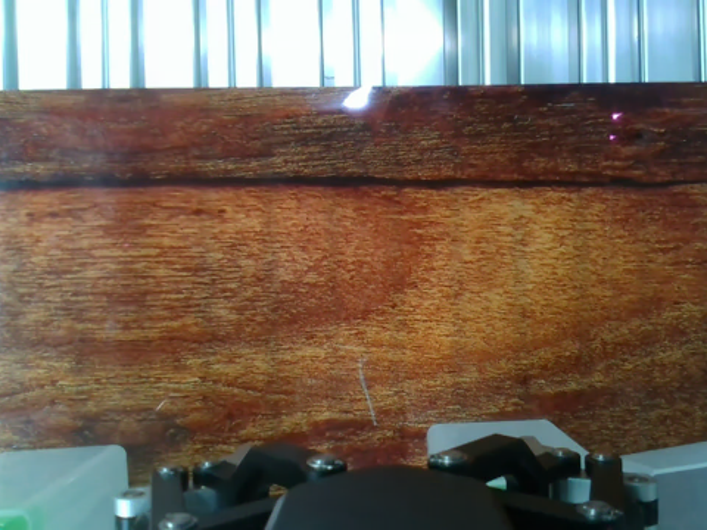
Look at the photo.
Quick one: depth of the spot at pixel (170, 442)?
Maybe 43.0 cm.
Camera-to-spot at pixel (171, 433) range?
The camera is 43.0 cm from the spot at pixel (171, 433).
How much is the distance from the spot at pixel (330, 437) to the spot at pixel (645, 242)?
Approximately 23.7 cm.
Compute the norm of the vector from the spot at pixel (670, 358) to the spot at pixel (74, 355).
Roughly 37.7 cm in a straight line.
